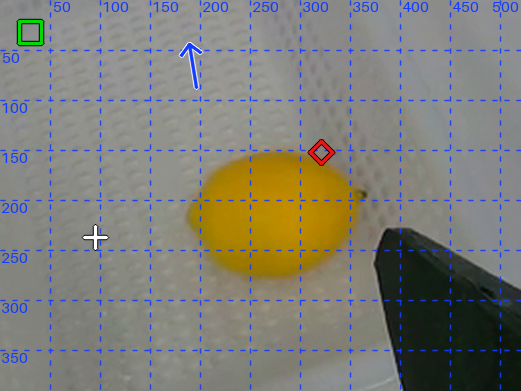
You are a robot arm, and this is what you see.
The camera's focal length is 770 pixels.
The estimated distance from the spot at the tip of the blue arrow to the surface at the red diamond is 12 cm.
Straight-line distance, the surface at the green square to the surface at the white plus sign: 16 cm.
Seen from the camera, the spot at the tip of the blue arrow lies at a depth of 51 cm.
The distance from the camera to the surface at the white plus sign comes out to 46 cm.
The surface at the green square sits 52 cm from the camera.
